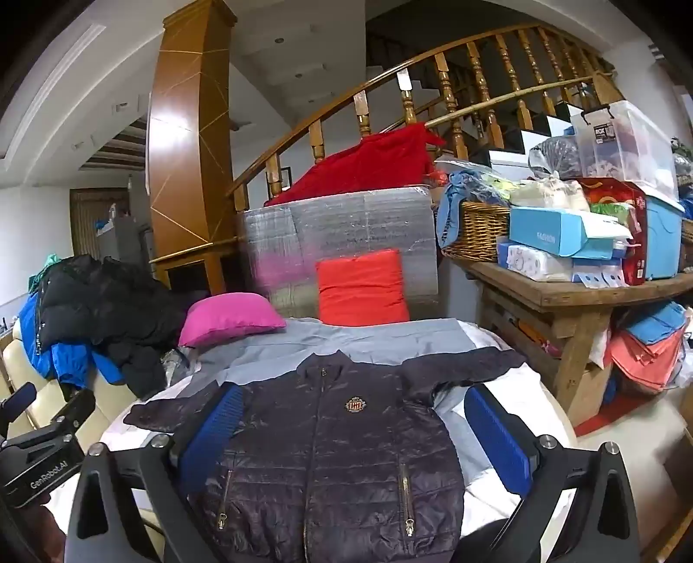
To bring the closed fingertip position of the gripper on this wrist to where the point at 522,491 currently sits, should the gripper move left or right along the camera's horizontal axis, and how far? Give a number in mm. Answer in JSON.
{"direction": "right", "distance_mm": 52}

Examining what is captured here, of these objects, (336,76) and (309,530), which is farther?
(336,76)

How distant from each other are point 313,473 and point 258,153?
463.2 centimetres

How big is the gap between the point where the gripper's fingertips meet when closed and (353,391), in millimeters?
554

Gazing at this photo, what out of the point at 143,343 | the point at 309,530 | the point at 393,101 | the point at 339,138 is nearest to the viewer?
the point at 309,530

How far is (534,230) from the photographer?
1.949 ft

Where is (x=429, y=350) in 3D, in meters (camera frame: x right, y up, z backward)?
(0.239, -0.139, -0.786)

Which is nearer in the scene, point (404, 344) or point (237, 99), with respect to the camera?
point (404, 344)

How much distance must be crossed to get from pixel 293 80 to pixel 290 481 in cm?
419.4

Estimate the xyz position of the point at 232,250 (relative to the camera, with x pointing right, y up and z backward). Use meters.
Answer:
(-0.631, 0.294, -1.300)

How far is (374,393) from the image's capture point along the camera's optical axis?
62.8 centimetres

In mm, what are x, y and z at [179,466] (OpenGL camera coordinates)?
(-53, -50, -58)

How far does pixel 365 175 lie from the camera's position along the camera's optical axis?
119.3 centimetres

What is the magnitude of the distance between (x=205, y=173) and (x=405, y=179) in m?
0.990

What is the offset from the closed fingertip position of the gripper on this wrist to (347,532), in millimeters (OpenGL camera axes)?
(-7, -317, -173)

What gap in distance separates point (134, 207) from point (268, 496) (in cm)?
572.0

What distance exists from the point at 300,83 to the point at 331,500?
4.330m

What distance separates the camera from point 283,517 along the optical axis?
12.93 inches

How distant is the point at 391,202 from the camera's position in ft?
3.938

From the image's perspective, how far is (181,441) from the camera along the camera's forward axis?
0.067 m

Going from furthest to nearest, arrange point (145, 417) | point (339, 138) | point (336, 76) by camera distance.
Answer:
point (339, 138), point (336, 76), point (145, 417)

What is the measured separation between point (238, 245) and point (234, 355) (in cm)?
69.8

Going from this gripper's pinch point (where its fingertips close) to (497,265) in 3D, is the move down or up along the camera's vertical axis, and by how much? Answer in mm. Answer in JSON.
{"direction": "up", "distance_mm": 171}

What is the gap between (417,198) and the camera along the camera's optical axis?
3.824ft

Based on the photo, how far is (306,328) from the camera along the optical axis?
3.382 feet

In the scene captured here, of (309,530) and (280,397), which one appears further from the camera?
(280,397)

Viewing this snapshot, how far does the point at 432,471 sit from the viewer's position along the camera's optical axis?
379 mm
